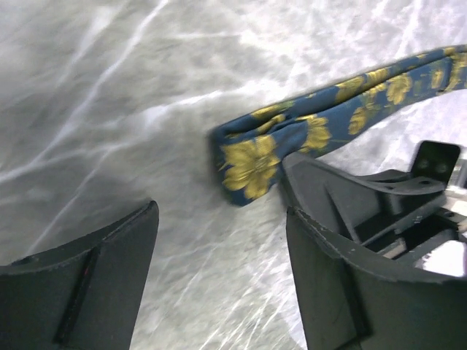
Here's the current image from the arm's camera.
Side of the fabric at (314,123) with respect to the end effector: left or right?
right

